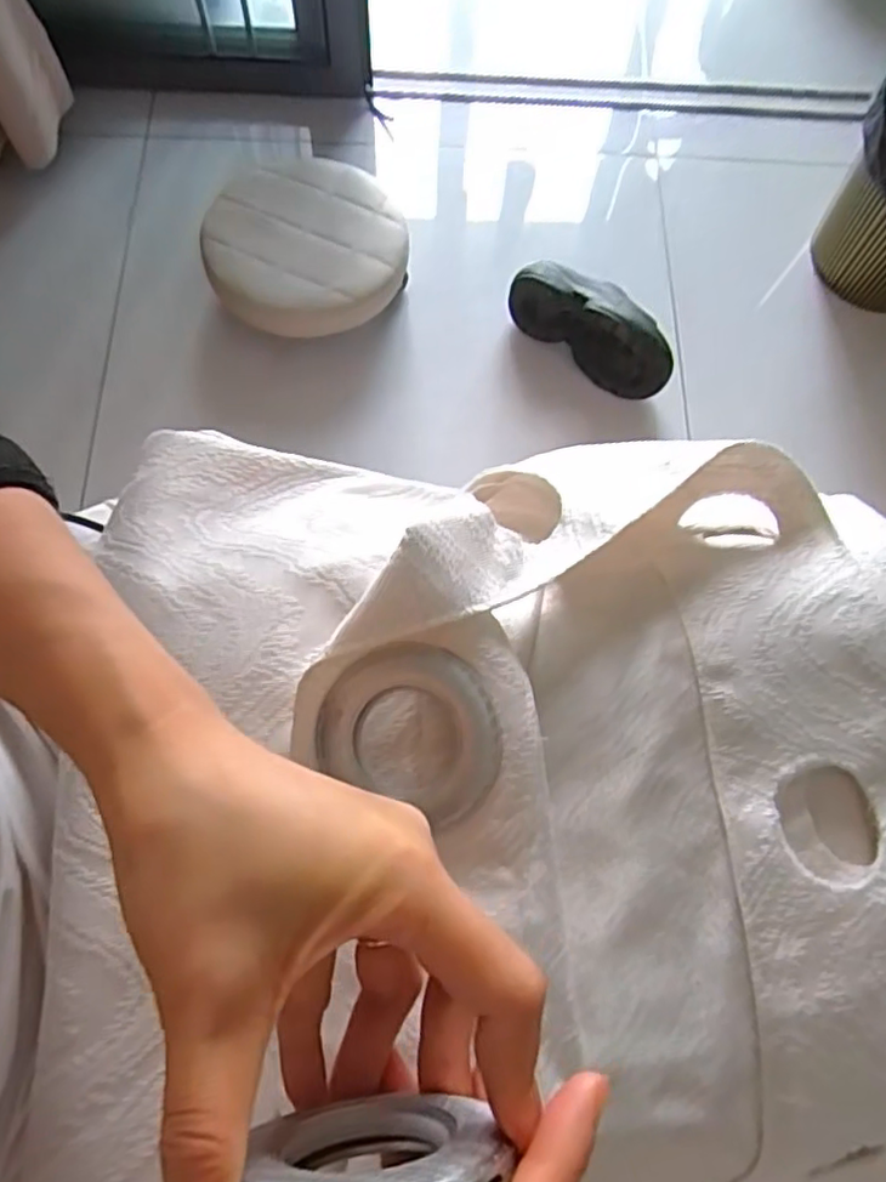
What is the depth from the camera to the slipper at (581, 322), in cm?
98.9
